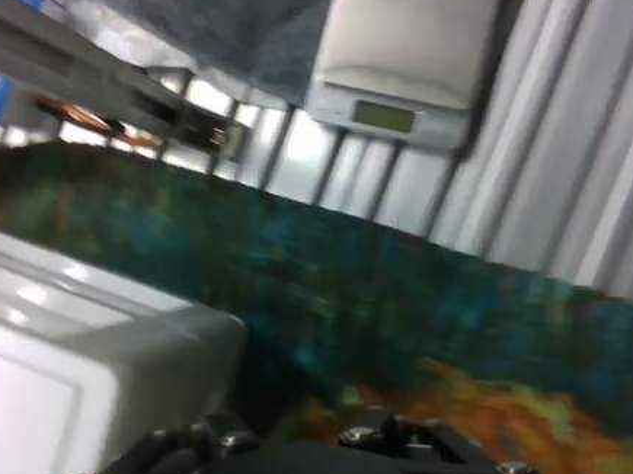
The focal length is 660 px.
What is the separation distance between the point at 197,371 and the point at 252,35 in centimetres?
22.8

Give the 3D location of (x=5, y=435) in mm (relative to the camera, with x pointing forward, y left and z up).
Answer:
(268, 127, -81)

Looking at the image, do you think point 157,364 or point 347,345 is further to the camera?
point 347,345

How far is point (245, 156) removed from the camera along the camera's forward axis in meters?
0.46

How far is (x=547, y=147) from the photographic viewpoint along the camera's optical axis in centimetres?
43.0

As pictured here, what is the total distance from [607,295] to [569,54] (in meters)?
0.16

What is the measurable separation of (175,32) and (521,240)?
26.7 cm

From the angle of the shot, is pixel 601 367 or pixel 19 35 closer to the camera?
pixel 19 35

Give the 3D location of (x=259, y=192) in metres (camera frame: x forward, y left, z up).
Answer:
(0.456, 0.039, 0.031)

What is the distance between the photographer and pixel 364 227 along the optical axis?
0.45m

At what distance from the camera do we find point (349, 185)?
0.45 m

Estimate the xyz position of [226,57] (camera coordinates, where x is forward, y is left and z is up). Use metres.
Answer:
(0.445, 0.061, 0.122)

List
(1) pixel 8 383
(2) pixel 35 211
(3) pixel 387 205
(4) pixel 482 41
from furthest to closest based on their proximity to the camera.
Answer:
(2) pixel 35 211, (3) pixel 387 205, (4) pixel 482 41, (1) pixel 8 383

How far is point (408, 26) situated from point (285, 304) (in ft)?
0.66

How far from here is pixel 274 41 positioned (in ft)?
1.46

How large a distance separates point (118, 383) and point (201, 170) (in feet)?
0.74

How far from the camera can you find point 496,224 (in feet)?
1.43

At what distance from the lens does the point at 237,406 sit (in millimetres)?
457

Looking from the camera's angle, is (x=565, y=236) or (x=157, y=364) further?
(x=565, y=236)

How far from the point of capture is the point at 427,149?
44.1 cm

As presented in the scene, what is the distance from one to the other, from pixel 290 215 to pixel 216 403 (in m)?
0.13

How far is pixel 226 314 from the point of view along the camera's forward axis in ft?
1.49

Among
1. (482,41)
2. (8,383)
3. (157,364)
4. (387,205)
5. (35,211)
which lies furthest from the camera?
(35,211)
